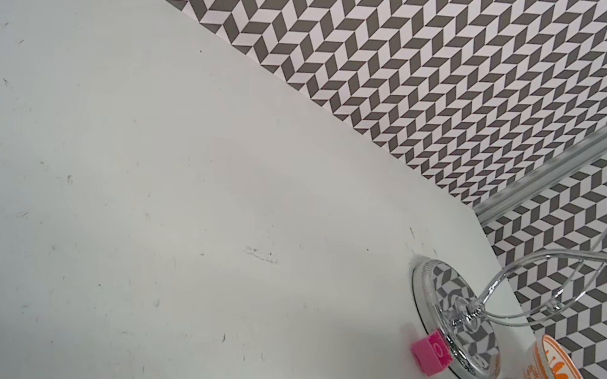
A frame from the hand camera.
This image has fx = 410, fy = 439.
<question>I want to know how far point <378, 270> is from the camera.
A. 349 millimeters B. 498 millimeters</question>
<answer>B. 498 millimeters</answer>
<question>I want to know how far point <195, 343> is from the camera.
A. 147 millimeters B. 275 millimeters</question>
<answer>B. 275 millimeters</answer>
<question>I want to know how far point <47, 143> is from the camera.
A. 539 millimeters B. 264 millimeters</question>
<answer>B. 264 millimeters</answer>
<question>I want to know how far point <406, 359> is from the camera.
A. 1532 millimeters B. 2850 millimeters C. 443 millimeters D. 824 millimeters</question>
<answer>C. 443 millimeters</answer>
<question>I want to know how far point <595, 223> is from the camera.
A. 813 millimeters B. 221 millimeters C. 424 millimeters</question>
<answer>A. 813 millimeters</answer>
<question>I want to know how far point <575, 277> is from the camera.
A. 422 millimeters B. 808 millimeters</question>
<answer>B. 808 millimeters</answer>
